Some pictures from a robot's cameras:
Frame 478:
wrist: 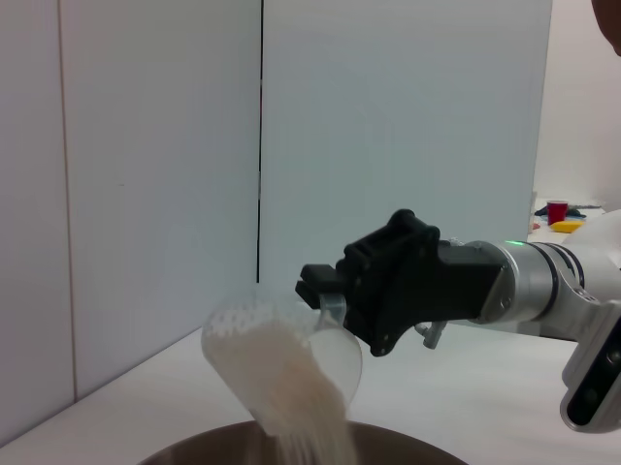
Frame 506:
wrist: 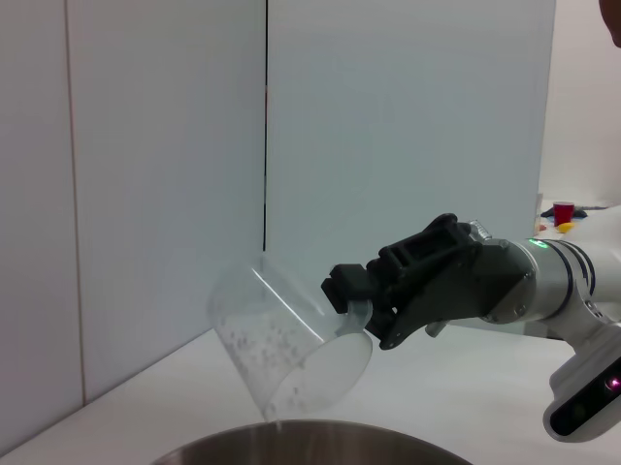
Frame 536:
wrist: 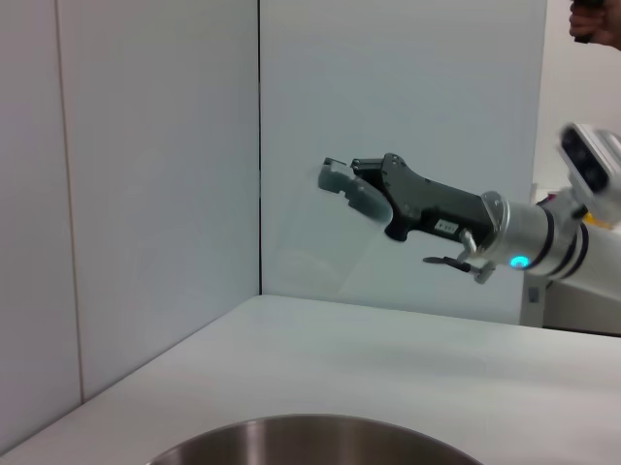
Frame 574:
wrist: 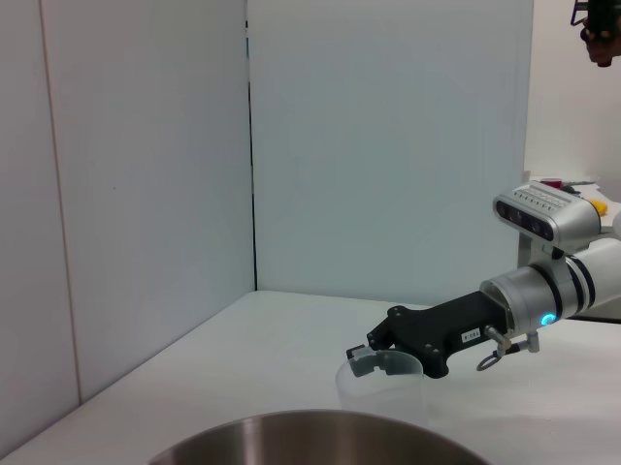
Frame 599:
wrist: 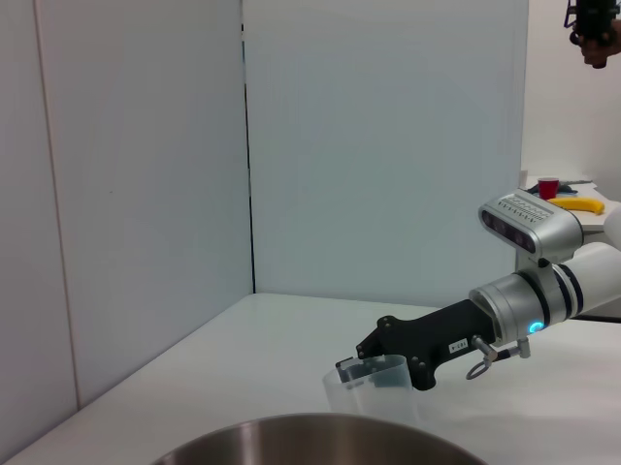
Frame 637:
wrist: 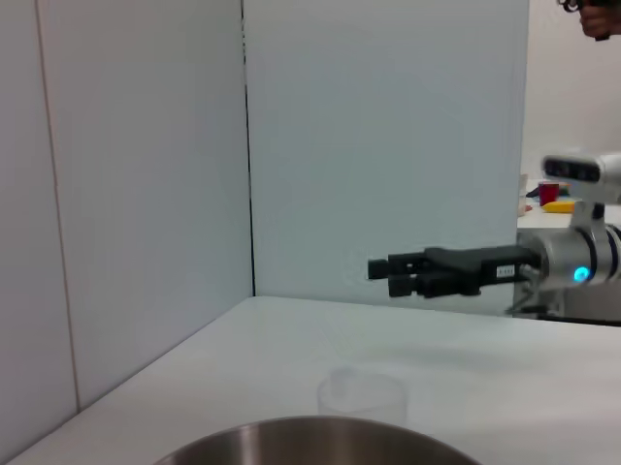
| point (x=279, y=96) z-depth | 906 millimeters |
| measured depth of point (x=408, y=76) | 834 millimeters |
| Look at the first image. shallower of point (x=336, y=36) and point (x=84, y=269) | point (x=84, y=269) |
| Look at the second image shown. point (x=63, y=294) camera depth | 561 millimeters |
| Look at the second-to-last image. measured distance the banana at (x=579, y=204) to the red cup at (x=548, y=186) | 163 millimeters |
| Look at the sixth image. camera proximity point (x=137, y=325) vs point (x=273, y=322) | point (x=137, y=325) |
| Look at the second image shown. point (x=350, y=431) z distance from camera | 379 millimeters |
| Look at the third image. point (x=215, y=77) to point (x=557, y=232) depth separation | 289 millimeters |
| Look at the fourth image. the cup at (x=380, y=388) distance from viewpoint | 498 millimeters |
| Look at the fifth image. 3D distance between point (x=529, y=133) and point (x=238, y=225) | 1907 millimeters |
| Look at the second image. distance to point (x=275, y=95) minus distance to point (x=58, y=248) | 371 millimeters |
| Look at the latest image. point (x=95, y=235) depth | 611 millimeters |
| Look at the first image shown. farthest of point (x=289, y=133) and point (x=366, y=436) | point (x=289, y=133) |
